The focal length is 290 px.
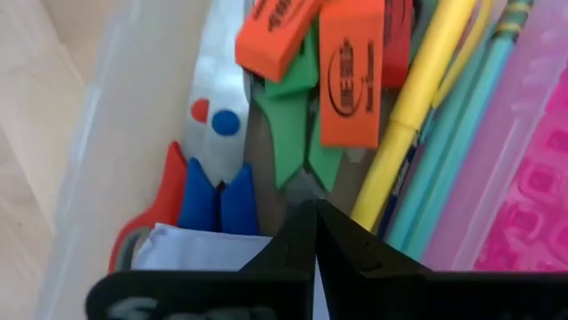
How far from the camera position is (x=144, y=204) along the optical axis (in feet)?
0.436

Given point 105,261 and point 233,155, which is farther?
point 105,261

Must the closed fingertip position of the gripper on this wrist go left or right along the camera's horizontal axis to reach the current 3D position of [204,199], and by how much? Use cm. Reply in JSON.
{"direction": "left", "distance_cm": 4.0}

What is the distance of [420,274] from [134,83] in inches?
5.35

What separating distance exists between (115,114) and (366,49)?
0.113 metres

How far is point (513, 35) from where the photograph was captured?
0.308 feet

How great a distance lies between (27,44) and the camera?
133 millimetres

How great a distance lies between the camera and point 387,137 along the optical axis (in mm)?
106

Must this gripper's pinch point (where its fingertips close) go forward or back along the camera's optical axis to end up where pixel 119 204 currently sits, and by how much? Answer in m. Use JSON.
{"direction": "forward", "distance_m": 0.026}

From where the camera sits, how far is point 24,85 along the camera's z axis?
135 mm

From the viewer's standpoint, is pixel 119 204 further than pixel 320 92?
Yes

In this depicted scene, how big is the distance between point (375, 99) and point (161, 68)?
0.309 feet

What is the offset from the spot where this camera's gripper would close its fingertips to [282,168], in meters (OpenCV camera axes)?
(-0.012, -0.016, 0.001)

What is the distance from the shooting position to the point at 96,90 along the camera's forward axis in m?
0.132

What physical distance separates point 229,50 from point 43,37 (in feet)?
0.317

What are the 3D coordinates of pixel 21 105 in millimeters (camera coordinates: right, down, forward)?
(-126, -27, 136)

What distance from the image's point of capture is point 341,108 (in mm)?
94

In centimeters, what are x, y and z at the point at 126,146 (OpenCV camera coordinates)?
(-7.4, -0.7, 13.2)

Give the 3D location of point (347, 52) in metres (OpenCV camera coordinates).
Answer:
(0.019, -0.033, 0.089)

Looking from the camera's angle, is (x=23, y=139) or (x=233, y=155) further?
(x=23, y=139)

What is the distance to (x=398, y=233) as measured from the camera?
0.107m

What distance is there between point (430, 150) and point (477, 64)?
0.033 meters

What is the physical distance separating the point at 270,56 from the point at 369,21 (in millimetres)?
31

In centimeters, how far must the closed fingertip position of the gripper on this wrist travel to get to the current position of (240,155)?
3.5

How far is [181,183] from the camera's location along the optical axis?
10.9 cm
